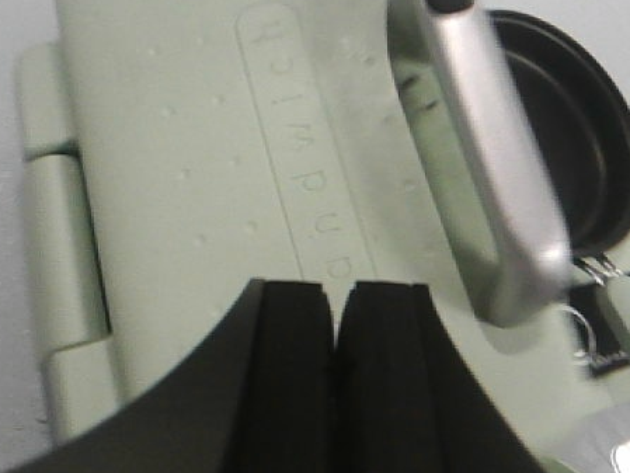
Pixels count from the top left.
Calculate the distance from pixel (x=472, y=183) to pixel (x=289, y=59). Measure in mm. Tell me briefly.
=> approx 93 mm
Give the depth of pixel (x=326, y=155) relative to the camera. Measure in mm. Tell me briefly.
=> Pixel (x=326, y=155) sits about 284 mm away.
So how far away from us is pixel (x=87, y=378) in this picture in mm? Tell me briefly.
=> I'd say 249 mm.
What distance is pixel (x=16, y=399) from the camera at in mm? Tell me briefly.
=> It's 319 mm away.
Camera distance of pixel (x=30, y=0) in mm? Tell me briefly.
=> 383 mm.
